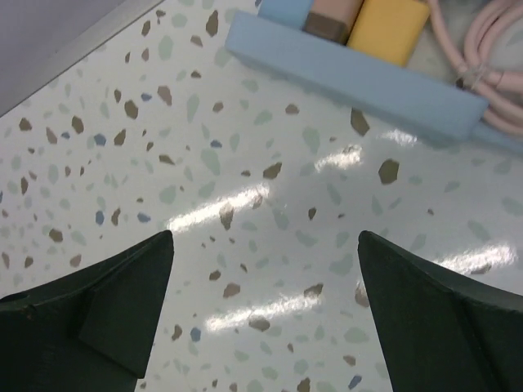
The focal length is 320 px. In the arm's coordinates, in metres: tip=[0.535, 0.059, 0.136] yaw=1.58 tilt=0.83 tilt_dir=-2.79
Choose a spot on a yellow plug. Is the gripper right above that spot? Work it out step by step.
Yellow plug: pixel (391, 28)
Spot straight below the gripper: (317, 208)
Gap right in the image ~ 0.052 m
Gap up in the image ~ 0.122 m
Image right, in the arm's axes = (cos(yaw), sin(yaw)) = (cos(1.58), sin(1.58)) = (-0.009, 1.000)
Image up, in the arm's axes = (-sin(yaw), cos(yaw)) = (-1.000, -0.009)
Move = gap right * image right + gap up * image up = 0.052 * (-0.009, 1.000) + 0.122 * (-1.000, -0.009) = (-0.122, 0.051) m
Goal = tip + move = (0.535, 0.059) + (-0.122, 0.051) = (0.413, 0.110) m
Length of the move = sqrt((-0.122)**2 + 0.051**2) = 0.132 m
Lined up (within 0.02 m)? 0.132 >= 0.02, so no
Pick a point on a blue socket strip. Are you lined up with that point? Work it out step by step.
Blue socket strip: pixel (359, 77)
Spot straight below the gripper: (317, 208)
Gap right in the image ~ 0.035 m
Gap up in the image ~ 0.089 m
Image right, in the arm's axes = (cos(yaw), sin(yaw)) = (cos(1.58), sin(1.58)) = (-0.009, 1.000)
Image up, in the arm's axes = (-sin(yaw), cos(yaw)) = (-1.000, -0.009)
Move = gap right * image right + gap up * image up = 0.035 * (-0.009, 1.000) + 0.089 * (-1.000, -0.009) = (-0.089, 0.034) m
Goal = tip + move = (0.535, 0.059) + (-0.089, 0.034) = (0.446, 0.093) m
Length of the move = sqrt((-0.089)**2 + 0.034**2) = 0.095 m
Lined up (within 0.02 m)? 0.095 >= 0.02, so no
